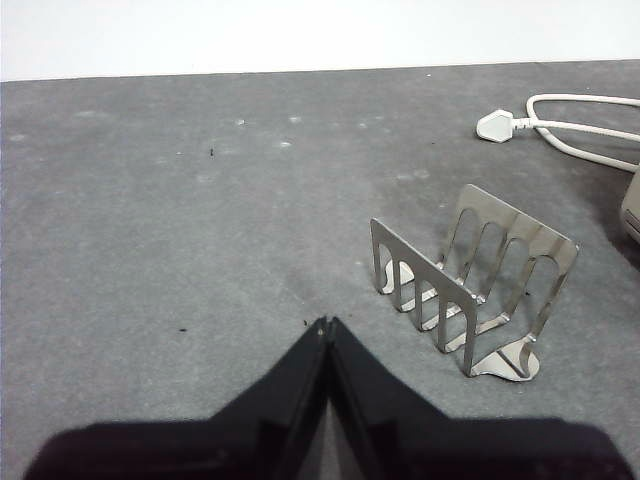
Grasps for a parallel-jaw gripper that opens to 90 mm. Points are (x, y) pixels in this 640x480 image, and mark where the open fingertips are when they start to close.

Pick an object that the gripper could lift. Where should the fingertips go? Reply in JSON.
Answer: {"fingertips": [[358, 255], [483, 342]]}

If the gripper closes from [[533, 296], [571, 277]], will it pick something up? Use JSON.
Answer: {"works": true}

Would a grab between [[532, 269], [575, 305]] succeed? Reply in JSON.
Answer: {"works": false, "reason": "finger_hits_object"}

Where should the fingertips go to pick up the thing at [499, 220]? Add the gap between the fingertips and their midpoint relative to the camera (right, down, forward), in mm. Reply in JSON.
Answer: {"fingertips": [[484, 257], [514, 244]], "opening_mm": 26, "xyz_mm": [105, 6, 278]}

